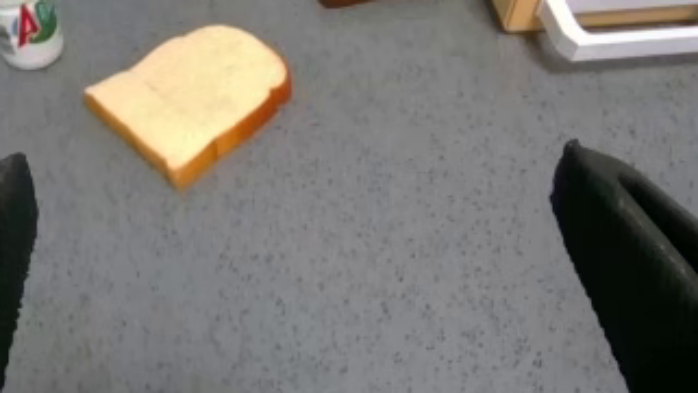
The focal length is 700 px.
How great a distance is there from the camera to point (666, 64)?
0.594m

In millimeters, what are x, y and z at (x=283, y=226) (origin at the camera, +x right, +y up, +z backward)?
(-45, -20, -467)

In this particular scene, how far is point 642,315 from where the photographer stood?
0.102 meters

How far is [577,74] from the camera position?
1.893 ft

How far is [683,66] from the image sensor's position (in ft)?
1.947

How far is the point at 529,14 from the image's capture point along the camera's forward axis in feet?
1.904

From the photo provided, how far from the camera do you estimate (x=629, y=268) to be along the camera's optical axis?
0.106 metres

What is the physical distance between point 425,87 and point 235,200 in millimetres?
178

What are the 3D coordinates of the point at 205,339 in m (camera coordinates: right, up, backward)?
(-0.086, -0.086, -0.413)

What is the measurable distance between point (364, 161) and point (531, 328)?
15.7 cm

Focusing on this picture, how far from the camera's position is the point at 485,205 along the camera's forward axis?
0.494 m

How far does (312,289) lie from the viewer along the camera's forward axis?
0.441 metres

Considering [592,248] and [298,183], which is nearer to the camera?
[592,248]

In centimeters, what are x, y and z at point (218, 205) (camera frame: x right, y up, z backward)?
(-9.0, -0.6, -47.2)

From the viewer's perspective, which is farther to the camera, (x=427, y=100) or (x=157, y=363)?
(x=427, y=100)

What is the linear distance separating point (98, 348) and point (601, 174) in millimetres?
355

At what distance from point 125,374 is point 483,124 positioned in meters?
0.311

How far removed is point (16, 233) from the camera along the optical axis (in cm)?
10.3

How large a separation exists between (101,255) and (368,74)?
250 millimetres

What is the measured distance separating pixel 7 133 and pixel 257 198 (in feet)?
0.646

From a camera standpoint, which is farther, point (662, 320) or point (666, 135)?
point (666, 135)

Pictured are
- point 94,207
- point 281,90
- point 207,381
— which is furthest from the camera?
point 281,90

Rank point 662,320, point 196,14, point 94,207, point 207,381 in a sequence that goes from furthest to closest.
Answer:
1. point 196,14
2. point 94,207
3. point 207,381
4. point 662,320
